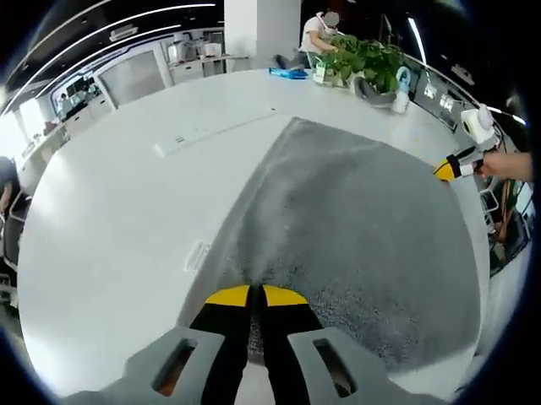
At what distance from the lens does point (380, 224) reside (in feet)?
0.48

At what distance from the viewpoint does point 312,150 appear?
237 mm

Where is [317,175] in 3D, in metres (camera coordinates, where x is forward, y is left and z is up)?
(0.200, -0.065, 0.034)

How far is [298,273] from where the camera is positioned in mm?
121

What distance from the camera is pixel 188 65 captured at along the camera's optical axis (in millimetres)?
1689

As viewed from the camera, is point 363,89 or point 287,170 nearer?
point 287,170

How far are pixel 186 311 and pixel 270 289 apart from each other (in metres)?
0.07

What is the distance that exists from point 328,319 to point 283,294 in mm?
44

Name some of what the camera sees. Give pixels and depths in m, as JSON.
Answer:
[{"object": "white table", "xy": [110, 211], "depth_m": 0.164}, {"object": "grey towel", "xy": [356, 219], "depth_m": 0.152}]

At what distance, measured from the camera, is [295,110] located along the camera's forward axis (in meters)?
0.34

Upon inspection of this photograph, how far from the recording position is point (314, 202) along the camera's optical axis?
0.571ft

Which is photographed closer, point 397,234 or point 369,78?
point 397,234

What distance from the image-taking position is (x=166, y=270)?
12.8 centimetres

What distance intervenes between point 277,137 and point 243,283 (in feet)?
0.71

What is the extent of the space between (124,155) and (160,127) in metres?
0.10

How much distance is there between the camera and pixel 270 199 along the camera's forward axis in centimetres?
17.6

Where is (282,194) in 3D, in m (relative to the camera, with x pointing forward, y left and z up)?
(0.181, -0.021, 0.011)

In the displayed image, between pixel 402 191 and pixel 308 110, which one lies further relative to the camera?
pixel 308 110
